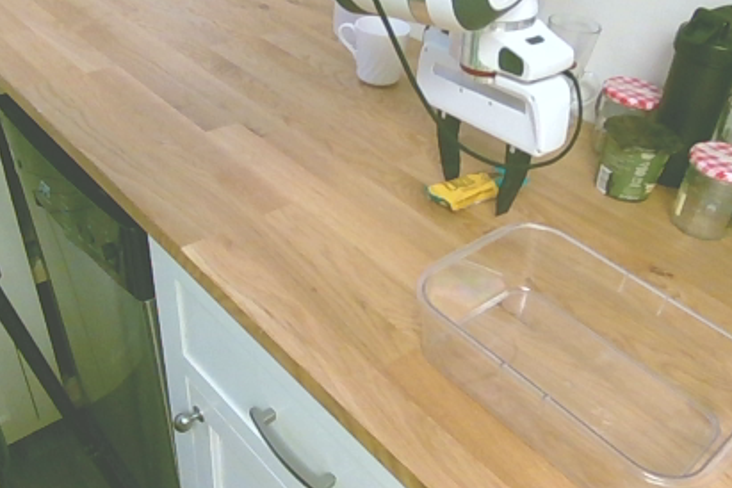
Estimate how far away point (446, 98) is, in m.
0.780
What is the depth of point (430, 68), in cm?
78.5
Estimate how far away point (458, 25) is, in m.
0.593
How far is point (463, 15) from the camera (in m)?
0.582
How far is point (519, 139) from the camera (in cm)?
70.9
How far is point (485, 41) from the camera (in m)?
0.671
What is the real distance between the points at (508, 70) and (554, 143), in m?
0.088
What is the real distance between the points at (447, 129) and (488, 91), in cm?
9.3
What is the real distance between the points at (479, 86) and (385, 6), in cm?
15.7
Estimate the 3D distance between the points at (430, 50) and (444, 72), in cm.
2.9
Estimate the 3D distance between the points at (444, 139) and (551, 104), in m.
0.174
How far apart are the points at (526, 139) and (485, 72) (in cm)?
8.1
